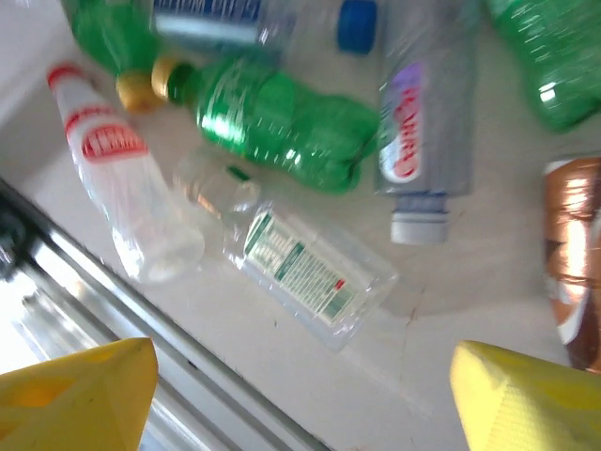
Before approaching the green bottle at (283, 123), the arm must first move 1 centimetre to the left and 3 centimetres up.
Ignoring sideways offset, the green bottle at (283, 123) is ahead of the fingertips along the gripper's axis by 15 centimetres.
